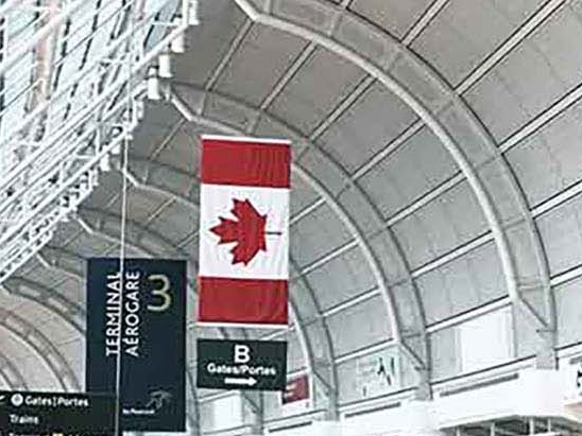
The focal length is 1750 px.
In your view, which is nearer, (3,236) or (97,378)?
(97,378)

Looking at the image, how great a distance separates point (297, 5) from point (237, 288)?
35.2 ft

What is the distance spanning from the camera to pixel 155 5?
36750 millimetres

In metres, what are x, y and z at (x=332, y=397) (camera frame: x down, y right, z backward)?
(5.65, 1.31, -55.18)

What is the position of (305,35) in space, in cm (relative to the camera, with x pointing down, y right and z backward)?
(-373, 30, -3616)

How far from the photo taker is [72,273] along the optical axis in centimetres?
7046

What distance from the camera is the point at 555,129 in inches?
1369

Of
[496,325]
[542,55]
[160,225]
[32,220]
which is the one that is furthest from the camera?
[160,225]

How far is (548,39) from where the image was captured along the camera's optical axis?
32483 millimetres

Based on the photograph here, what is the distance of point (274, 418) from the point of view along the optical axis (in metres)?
62.0

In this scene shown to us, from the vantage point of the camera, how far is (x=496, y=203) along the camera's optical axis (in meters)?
38.4

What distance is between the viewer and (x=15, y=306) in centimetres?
7941

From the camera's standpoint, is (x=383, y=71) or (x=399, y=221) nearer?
(x=383, y=71)

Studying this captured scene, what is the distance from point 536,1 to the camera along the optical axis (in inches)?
1246

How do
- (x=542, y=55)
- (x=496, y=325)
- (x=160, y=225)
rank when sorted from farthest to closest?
1. (x=160, y=225)
2. (x=496, y=325)
3. (x=542, y=55)

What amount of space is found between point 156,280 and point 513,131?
8.00m

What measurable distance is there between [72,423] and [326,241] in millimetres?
19802

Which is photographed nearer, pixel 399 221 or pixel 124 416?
pixel 124 416

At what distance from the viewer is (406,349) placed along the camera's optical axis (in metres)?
47.9

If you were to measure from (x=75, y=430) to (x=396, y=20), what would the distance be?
1051 cm

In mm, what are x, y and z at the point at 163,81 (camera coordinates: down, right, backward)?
(-3402, -3161, -44292)

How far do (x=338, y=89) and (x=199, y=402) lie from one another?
31363mm

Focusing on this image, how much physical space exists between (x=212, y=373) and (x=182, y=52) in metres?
8.97
